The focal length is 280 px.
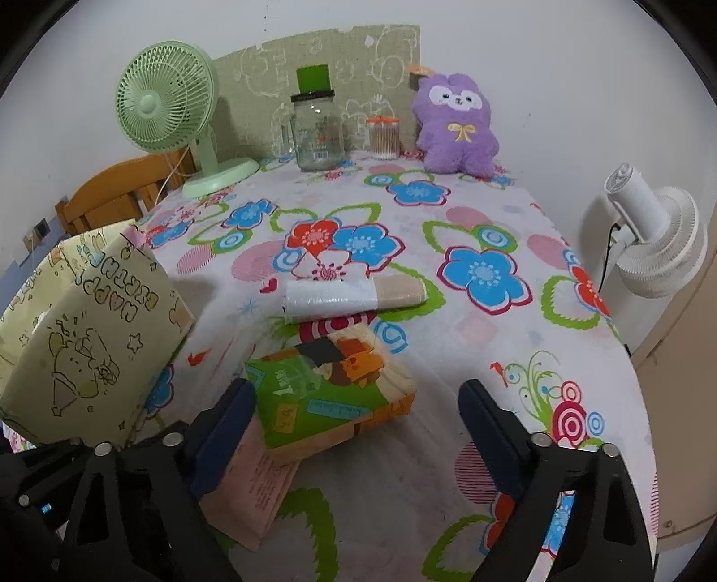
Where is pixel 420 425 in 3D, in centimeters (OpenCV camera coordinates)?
(3.3, 6.1, 13.1)

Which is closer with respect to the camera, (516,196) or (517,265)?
(517,265)

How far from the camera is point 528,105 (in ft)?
1.172

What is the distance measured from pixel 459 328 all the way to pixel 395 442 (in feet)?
0.283

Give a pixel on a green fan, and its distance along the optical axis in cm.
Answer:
(167, 108), 26.6 cm

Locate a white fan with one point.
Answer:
(659, 242)

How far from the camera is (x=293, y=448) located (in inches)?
4.05

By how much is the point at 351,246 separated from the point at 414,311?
0.097 metres

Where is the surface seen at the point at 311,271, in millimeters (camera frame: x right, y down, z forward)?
(-37, -29, 226)

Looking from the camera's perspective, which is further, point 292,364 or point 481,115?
point 481,115

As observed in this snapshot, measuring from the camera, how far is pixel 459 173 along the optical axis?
0.381 m

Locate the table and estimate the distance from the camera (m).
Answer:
(516, 323), 0.171 m

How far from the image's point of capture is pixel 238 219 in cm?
31.9

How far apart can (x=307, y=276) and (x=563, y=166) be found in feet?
2.007

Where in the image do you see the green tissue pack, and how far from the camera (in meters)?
[332, 394], 0.115 meters

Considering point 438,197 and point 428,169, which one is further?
point 428,169

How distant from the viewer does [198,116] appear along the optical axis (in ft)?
1.009

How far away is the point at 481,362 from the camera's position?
0.153 m

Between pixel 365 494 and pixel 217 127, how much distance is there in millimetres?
715

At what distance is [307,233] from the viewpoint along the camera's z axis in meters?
0.273

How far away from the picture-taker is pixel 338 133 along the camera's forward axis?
389mm
